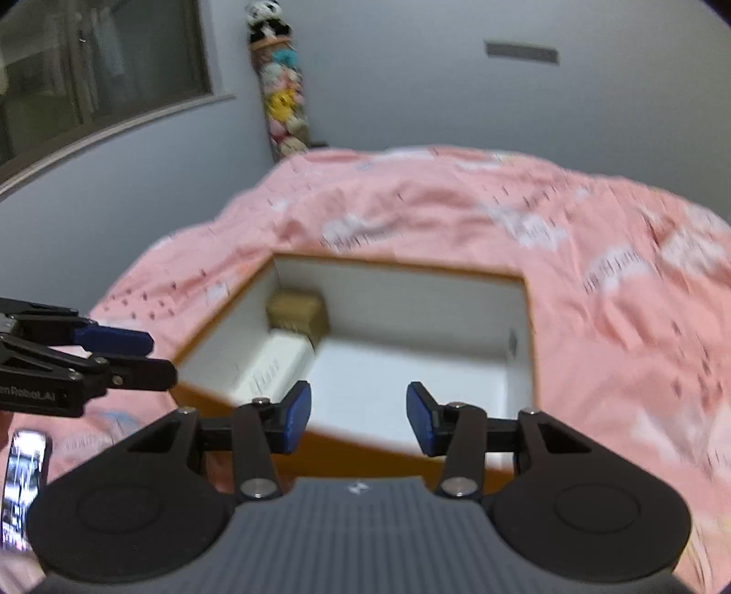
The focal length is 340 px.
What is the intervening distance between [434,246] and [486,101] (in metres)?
1.64

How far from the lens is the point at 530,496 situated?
5.1 centimetres

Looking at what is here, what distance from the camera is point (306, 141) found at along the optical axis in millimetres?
2168

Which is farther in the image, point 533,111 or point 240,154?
point 240,154

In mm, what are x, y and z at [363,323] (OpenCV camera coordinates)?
(5, 19, 430)

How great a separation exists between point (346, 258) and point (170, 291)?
0.43 meters

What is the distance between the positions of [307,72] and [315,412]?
234.2 centimetres

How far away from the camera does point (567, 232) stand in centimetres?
64.5

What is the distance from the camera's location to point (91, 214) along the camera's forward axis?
43.16 inches

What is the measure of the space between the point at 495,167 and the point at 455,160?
0.498ft

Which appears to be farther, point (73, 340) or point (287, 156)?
point (287, 156)

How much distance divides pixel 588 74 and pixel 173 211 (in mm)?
2418

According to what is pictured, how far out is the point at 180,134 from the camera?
1.46m

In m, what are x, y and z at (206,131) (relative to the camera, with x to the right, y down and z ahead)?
(-0.866, -0.995, 1.615)

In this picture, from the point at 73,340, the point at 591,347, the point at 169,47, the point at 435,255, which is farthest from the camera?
the point at 169,47

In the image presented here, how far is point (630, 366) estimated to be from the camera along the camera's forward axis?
0.29 meters

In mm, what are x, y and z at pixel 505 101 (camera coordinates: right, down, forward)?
(850, -1206, 1611)

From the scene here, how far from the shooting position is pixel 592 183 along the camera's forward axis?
75.8 centimetres

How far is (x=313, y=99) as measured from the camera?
2.04m

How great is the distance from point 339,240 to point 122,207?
4.044ft

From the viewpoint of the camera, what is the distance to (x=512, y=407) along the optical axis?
289 mm

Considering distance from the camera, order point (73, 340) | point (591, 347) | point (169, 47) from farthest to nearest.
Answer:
point (169, 47) → point (591, 347) → point (73, 340)
